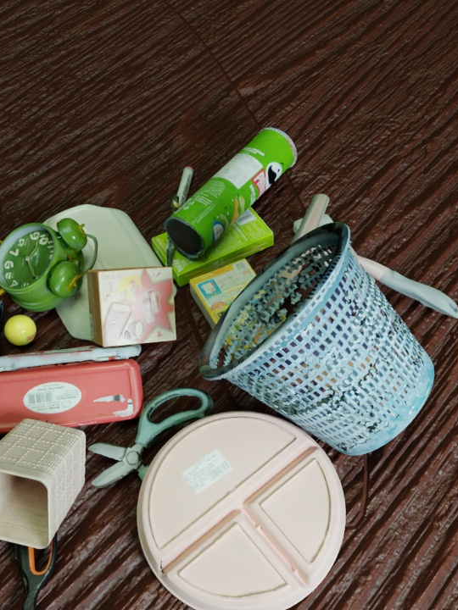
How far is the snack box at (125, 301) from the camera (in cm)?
97.9
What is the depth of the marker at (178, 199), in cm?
118.0
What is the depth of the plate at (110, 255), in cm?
109.2
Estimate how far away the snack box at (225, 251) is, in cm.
111.8
